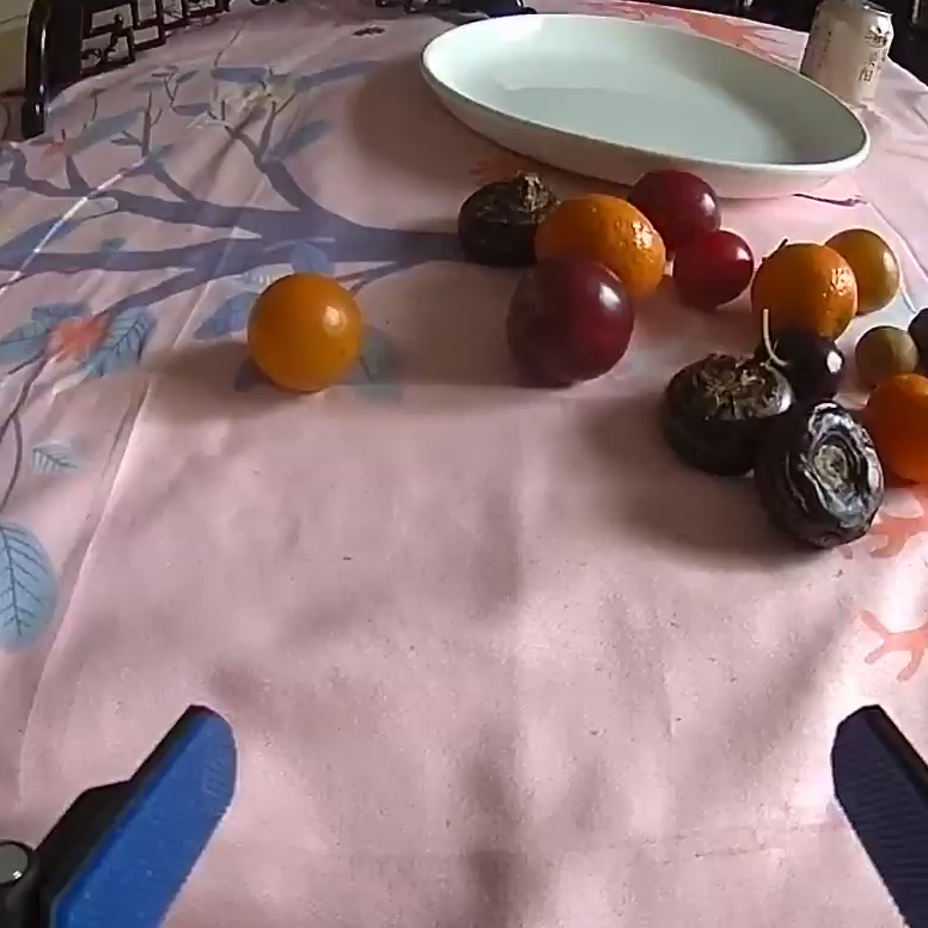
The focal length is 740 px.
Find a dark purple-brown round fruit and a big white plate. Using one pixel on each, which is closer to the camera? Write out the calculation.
Dark purple-brown round fruit: pixel (573, 316), depth ≈ 21.3 cm
Big white plate: pixel (612, 101), depth ≈ 39.4 cm
Compare the depths: 21.3 < 39.4
Answer: dark purple-brown round fruit
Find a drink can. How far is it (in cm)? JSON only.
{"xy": [852, 36], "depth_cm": 44.1}
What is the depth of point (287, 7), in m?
0.492
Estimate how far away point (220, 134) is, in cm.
34.2
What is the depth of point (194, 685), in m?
0.154
